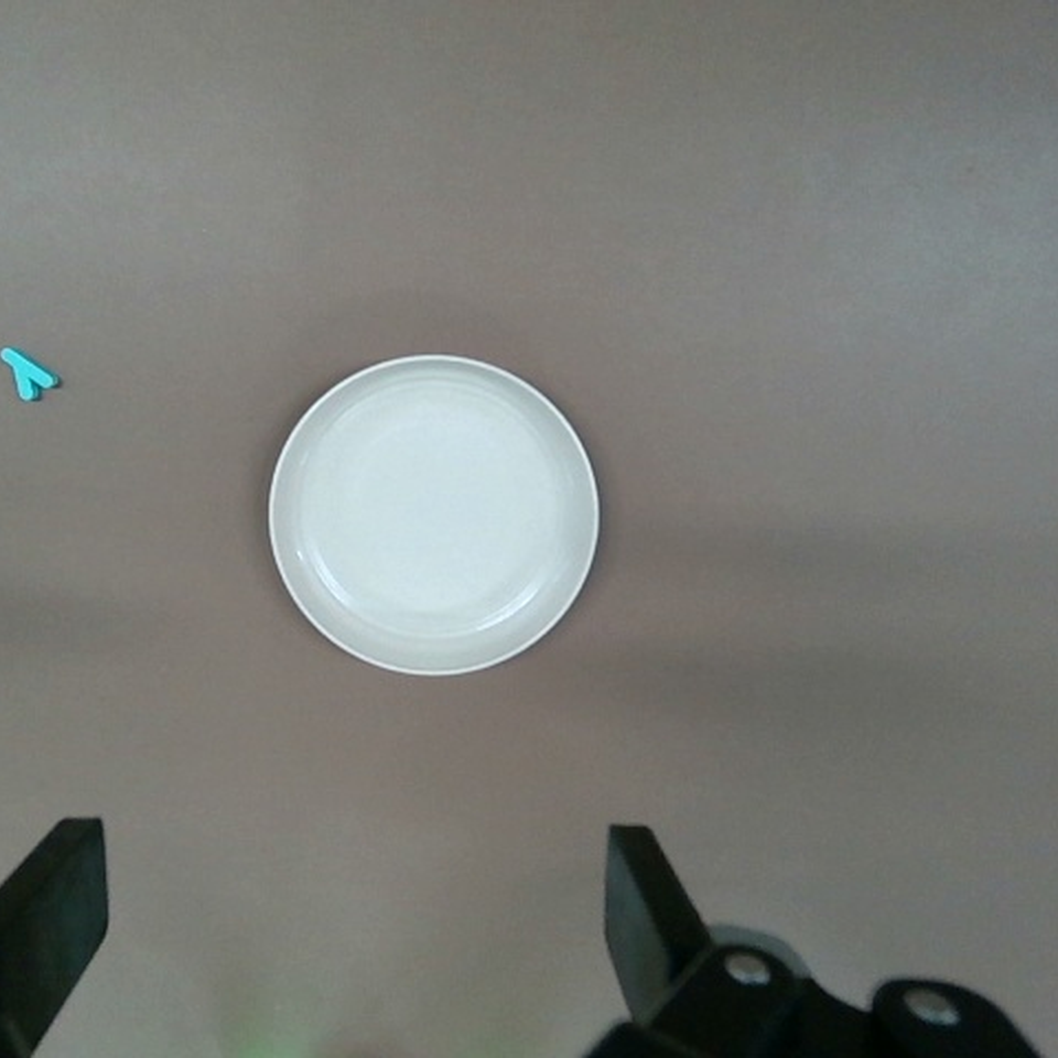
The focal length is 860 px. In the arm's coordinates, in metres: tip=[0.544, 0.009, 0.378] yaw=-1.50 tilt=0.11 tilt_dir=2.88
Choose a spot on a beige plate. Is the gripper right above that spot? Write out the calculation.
Beige plate: pixel (433, 512)
Where the gripper would land: (418, 496)
Offset right in the image: about 0.009 m
Offset up in the image: about -0.011 m
Image right, in the arm's axes = (cos(yaw), sin(yaw)) = (cos(-1.50), sin(-1.50)) = (0.071, -0.997)
Image up, in the arm's axes = (-sin(yaw), cos(yaw)) = (0.997, 0.071)
Move = offset right * image right + offset up * image up = 0.009 * (0.071, -0.997) + (-0.011) * (0.997, 0.071) = (-0.010, -0.010) m
Goal = tip + move = (0.544, 0.009) + (-0.010, -0.010) = (0.534, -0.001) m
Length of the move = sqrt((-0.010)^2 + (-0.010)^2) = 0.014 m
Lined up (within 0.02 m)? 0.014 < 0.02, so yes
